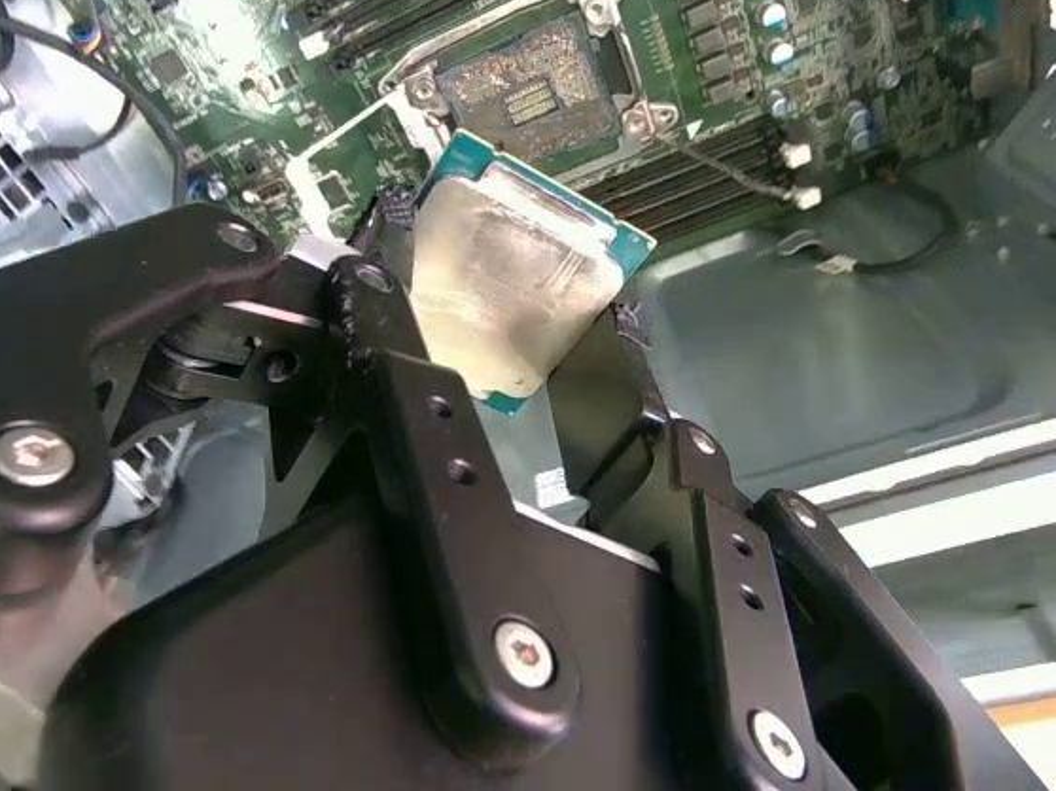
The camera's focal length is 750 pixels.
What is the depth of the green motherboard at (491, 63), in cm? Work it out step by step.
Real size ≈ 33.0 cm
Edge pixels: (116, 63), (1020, 63)
Size in the image = 1020 - 116 = 904 px
Distance from the camera = focal length × real size / size in the image = 750 × 33.0 / 904 = 27.4 cm
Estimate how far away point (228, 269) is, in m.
0.097
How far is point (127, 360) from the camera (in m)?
0.085
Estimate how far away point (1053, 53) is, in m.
0.243
